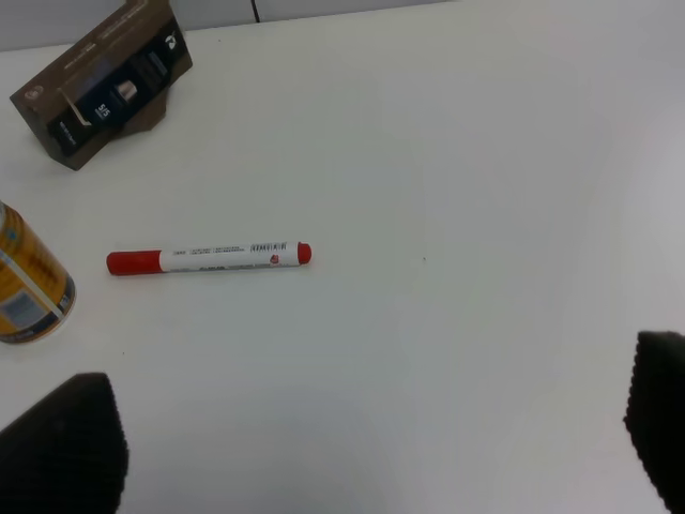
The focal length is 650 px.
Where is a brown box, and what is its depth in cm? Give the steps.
Location: (108, 80)
Endpoints: (42, 143), (180, 30)
Apparent span = √((180 - 42)² + (143 - 30)²) = 178 px
Physical span ≈ 15.5 cm
Depth = focal length · physical span / apparent span = 650 · 15.5 / 178 = 56.6 cm
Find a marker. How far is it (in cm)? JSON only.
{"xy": [209, 257], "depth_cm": 45.5}
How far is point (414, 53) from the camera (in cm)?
59.9
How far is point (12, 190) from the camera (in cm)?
52.8
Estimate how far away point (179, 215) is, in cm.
49.6
